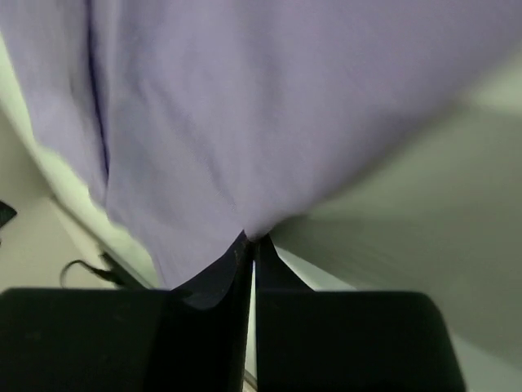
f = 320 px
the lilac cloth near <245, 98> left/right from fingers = 0.002 meters to the left
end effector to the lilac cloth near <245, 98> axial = 0.012 meters
